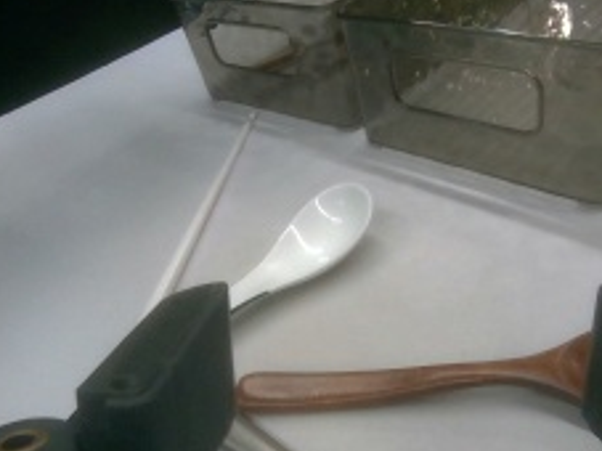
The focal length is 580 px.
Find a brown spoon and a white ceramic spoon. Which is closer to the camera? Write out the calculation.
Brown spoon: at (550, 370), depth ≈ 19.4 cm
White ceramic spoon: at (324, 232), depth ≈ 27.2 cm
Depths: 19.4 < 27.2
Answer: brown spoon
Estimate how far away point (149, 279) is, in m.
0.290
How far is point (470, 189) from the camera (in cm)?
29.3
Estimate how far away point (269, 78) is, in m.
0.376
